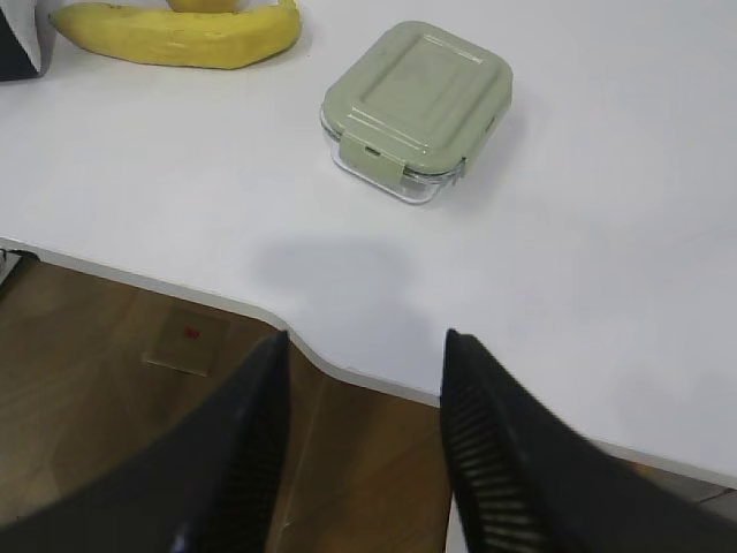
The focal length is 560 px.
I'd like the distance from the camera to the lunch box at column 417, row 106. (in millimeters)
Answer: 383 mm
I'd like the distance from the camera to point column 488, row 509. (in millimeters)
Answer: 87 mm
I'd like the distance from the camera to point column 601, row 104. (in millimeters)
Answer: 506 mm
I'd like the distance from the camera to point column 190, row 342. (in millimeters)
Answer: 1115 mm
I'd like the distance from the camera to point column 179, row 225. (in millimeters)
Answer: 375 mm
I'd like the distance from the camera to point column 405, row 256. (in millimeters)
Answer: 388 mm
